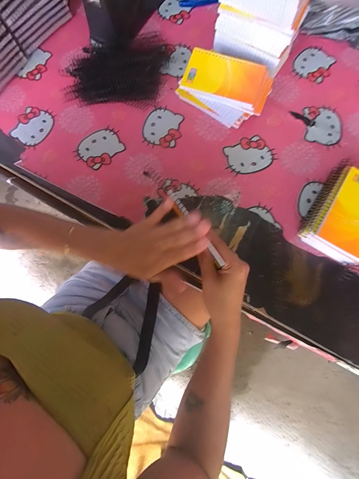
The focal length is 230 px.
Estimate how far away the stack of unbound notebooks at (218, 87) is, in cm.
42.3
